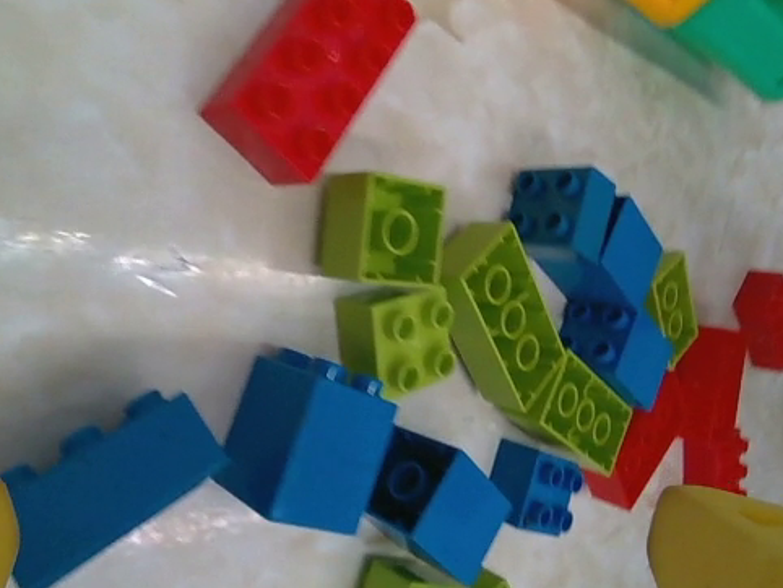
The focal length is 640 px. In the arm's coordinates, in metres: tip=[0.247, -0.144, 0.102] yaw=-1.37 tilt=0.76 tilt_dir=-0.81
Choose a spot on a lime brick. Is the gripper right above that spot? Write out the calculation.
Lime brick: pixel (393, 333)
Spot straight below the gripper: (153, 416)
Gap right in the image ≈ 0.076 m
Gap up in the image ≈ 0.011 m
Image right, in the arm's axes = (cos(yaw), sin(yaw)) = (cos(-1.37), sin(-1.37)) = (0.199, -0.980)
Image up, in the arm's axes = (-sin(yaw), cos(yaw)) = (0.980, 0.199)
Move = gap right * image right + gap up * image up = 0.076 * (0.199, -0.980) + 0.011 * (0.980, 0.199) = (0.026, -0.072) m
Target = tip + move = (0.247, -0.144) + (0.026, -0.072) = (0.273, -0.216) m
Distance to move = sqrt(0.026^2 + (-0.072)^2) = 0.077 m
Lined up (within 0.02 m)? 0.077 >= 0.02, so no
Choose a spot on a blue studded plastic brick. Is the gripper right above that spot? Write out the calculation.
Blue studded plastic brick: pixel (112, 479)
Spot straight below the gripper: (153, 416)
Gap right in the image ≈ -0.011 m
Gap up in the image ≈ -0.012 m
Image right, in the arm's axes = (cos(yaw), sin(yaw)) = (cos(-1.37), sin(-1.37)) = (0.199, -0.980)
Image up, in the arm's axes = (-sin(yaw), cos(yaw)) = (0.980, 0.199)
Move = gap right * image right + gap up * image up = -0.011 * (0.199, -0.980) + (-0.012) * (0.980, 0.199) = (-0.014, 0.008) m
Target = tip + move = (0.247, -0.144) + (-0.014, 0.008) = (0.233, -0.136) m
Distance to move = sqrt((-0.014)^2 + 0.008^2) = 0.016 m
Lined up (within 0.02 m)? 0.016 < 0.02, so yes
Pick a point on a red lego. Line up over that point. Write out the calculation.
Red lego: pixel (285, 104)
Spot straight below the gripper: (153, 416)
Gap right in the image ≈ 0.038 m
Gap up in the image ≈ 0.074 m
Image right, in the arm's axes = (cos(yaw), sin(yaw)) = (cos(-1.37), sin(-1.37)) = (0.199, -0.980)
Image up, in the arm's axes = (-sin(yaw), cos(yaw)) = (0.980, 0.199)
Move = gap right * image right + gap up * image up = 0.038 * (0.199, -0.980) + 0.074 * (0.980, 0.199) = (0.080, -0.023) m
Target = tip + move = (0.247, -0.144) + (0.080, -0.023) = (0.327, -0.167) m
Distance to move = sqrt(0.080^2 + (-0.023)^2) = 0.083 m
Lined up already (within 0.02 m)? 0.083 >= 0.02, so no
